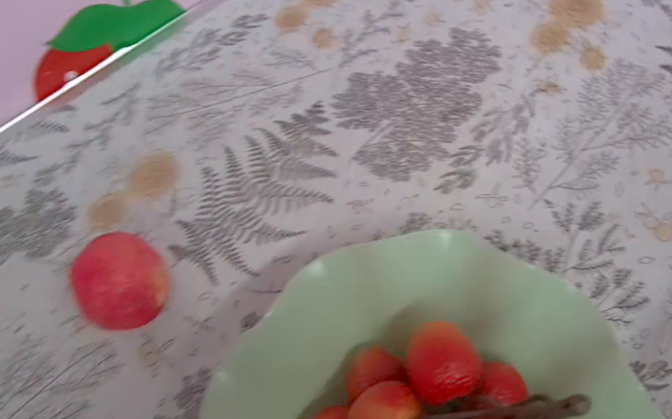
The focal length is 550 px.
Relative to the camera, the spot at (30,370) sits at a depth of 14.8 inches.
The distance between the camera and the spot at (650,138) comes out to 14.6 inches.
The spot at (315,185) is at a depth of 15.8 inches.
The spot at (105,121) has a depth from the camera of 18.4 inches.
